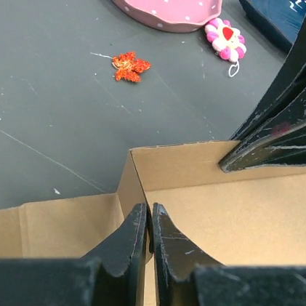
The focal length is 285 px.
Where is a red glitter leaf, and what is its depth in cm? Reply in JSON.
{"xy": [129, 65], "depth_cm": 33.4}
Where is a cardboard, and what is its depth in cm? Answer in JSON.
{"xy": [253, 211], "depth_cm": 23.1}
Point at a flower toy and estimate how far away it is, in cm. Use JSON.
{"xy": [225, 38], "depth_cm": 39.9}
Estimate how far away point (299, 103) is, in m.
0.141
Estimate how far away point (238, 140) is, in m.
0.181
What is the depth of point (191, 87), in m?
0.362
